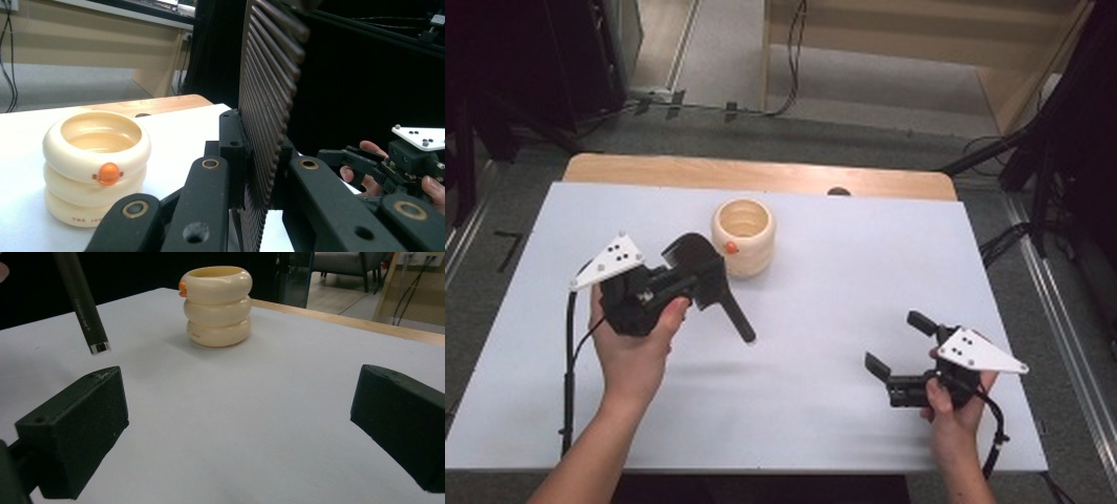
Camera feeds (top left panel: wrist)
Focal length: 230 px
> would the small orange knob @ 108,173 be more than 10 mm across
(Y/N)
Y.
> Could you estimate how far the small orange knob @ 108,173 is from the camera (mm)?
207 mm.
